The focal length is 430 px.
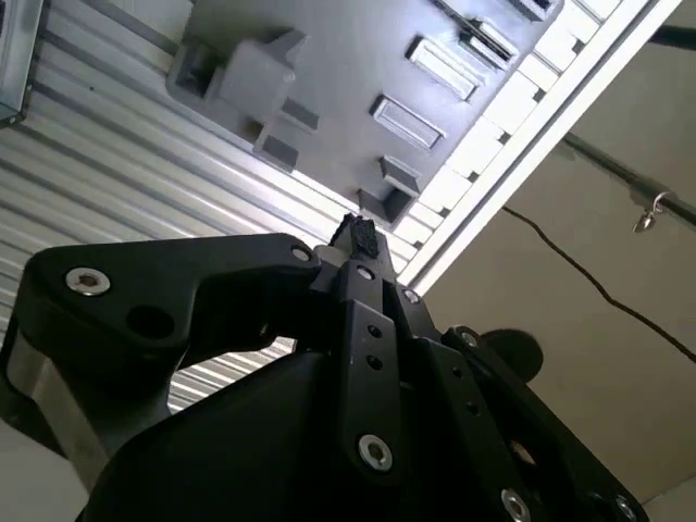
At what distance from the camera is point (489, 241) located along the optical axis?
132.5cm

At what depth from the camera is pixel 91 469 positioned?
61 mm

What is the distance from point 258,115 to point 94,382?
0.16 metres

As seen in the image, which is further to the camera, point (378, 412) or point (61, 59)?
point (61, 59)

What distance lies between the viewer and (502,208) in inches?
49.52

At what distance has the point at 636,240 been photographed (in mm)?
1338

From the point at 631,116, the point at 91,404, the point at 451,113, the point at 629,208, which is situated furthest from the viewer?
the point at 629,208

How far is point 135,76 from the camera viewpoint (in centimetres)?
32.2

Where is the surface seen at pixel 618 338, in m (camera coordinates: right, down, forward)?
(1.003, 0.291, 1.575)

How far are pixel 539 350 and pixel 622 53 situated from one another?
1448mm

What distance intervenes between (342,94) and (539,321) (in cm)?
141.4

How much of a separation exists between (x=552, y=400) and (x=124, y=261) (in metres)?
1.98

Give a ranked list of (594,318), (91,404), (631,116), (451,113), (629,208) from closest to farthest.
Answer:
1. (91,404)
2. (451,113)
3. (631,116)
4. (629,208)
5. (594,318)

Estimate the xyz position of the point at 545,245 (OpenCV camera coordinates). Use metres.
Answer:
(0.621, -0.046, 1.339)

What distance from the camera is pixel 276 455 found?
6.3 cm

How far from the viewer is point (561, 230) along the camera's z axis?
4.300 feet

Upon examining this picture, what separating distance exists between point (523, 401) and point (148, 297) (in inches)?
3.22

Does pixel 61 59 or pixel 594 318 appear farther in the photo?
pixel 594 318

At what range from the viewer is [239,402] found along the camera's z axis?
0.07m

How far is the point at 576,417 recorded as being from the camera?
181.3 cm

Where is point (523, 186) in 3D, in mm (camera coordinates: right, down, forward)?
(505, -210, 1223)

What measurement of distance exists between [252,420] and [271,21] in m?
0.30

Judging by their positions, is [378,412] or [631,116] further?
[631,116]
